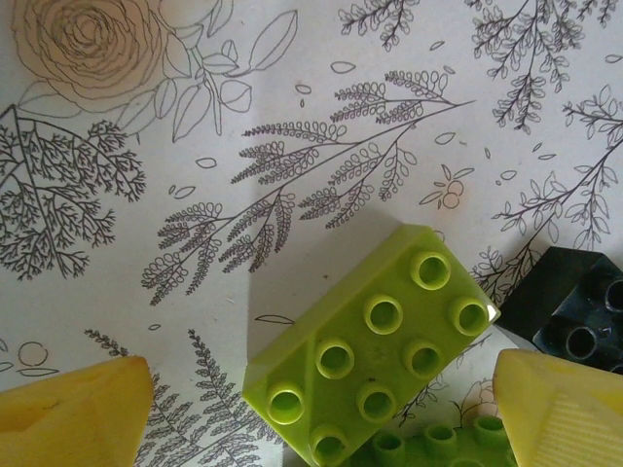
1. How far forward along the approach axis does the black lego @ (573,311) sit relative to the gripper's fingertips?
1.3 centimeters.
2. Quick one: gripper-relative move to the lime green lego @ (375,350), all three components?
Right 1.3 centimeters, up 0.4 centimeters and forward 0.3 centimeters.
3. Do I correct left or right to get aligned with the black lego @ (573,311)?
Right.
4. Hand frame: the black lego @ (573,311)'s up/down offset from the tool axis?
Up 0.9 centimeters.
